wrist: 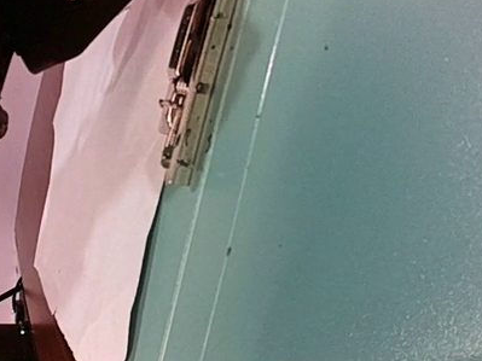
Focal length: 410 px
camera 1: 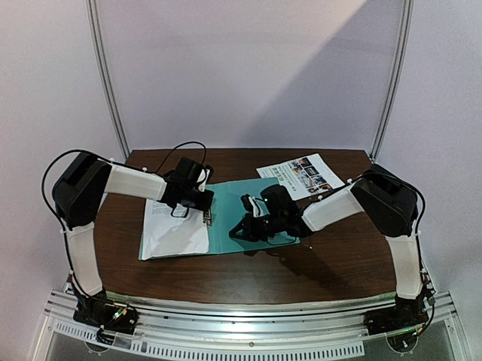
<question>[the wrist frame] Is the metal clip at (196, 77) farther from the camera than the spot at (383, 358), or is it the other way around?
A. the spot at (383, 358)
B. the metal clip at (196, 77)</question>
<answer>B</answer>
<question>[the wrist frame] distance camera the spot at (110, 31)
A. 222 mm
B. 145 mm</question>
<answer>A</answer>
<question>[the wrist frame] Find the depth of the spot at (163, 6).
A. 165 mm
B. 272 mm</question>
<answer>A</answer>
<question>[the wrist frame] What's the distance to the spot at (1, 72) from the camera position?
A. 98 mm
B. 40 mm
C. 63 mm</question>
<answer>A</answer>
